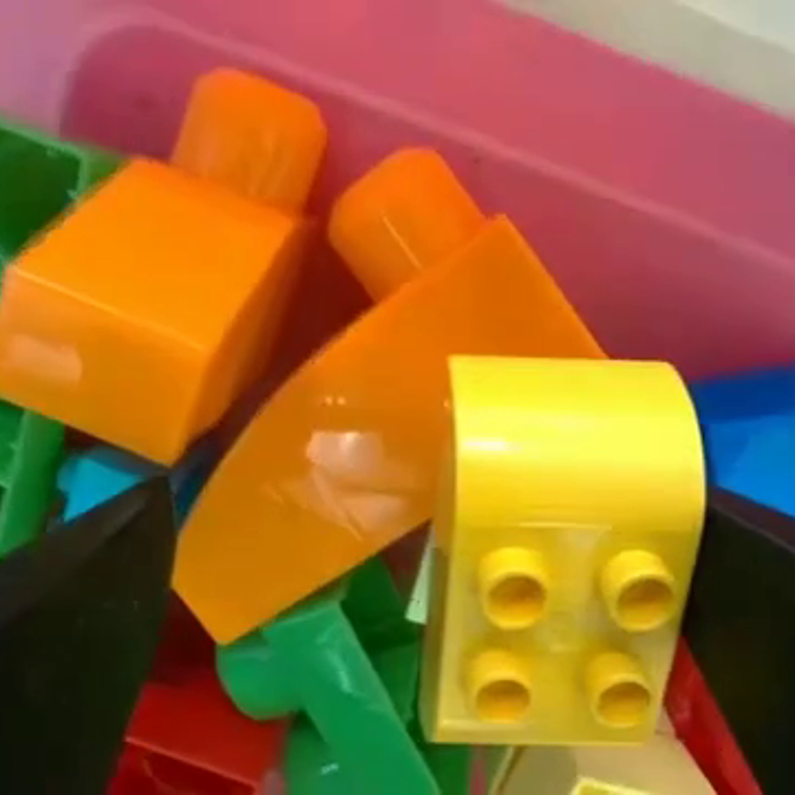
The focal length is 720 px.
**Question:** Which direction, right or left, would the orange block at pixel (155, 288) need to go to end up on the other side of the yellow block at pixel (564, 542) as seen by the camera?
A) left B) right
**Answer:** B)

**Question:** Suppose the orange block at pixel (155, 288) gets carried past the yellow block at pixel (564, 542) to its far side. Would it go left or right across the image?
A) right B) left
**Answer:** A)

